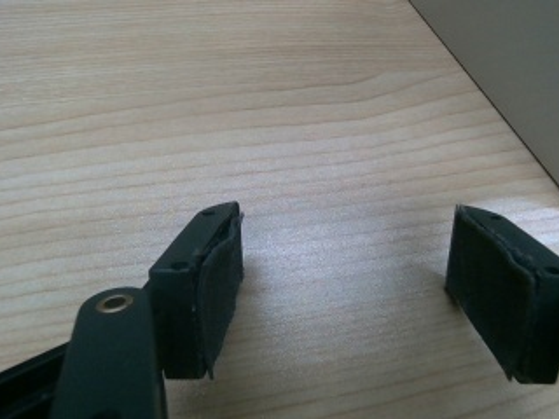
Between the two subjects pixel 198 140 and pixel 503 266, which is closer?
pixel 503 266

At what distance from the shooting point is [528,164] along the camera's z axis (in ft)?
0.399

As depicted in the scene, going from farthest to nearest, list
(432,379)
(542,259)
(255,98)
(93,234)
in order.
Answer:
(255,98)
(93,234)
(432,379)
(542,259)

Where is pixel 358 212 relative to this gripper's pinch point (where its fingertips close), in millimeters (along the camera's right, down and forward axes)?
(6, -7, 5)

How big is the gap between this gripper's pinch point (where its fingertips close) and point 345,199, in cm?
1.3

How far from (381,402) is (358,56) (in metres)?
0.127

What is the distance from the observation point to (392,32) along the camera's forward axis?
6.30 inches

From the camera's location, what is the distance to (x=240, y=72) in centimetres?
15.2

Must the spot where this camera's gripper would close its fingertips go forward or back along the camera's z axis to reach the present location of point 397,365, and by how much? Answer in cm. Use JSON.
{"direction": "back", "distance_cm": 1.8}

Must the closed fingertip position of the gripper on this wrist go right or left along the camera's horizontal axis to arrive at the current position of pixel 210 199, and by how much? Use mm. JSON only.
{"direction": "left", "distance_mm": 40}

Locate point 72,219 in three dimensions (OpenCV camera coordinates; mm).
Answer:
(-64, 3, 122)

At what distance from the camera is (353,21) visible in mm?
165

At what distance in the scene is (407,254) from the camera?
0.109 meters

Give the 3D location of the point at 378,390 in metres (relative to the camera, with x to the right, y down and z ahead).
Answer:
(0.024, 0.045, 0.091)

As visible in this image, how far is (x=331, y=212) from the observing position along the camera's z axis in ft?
0.386

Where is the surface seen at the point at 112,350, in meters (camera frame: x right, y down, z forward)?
(-0.023, 0.020, 0.055)

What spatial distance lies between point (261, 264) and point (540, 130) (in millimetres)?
99

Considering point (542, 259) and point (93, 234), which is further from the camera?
point (93, 234)

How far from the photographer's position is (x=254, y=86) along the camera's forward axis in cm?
14.8

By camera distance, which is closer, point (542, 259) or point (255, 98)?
point (542, 259)

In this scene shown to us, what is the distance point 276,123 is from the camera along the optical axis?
0.138m

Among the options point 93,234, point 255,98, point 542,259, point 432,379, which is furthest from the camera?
point 255,98

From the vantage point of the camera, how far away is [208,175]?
12.8 centimetres

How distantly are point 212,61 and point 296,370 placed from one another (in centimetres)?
12.2

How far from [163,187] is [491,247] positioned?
0.319ft
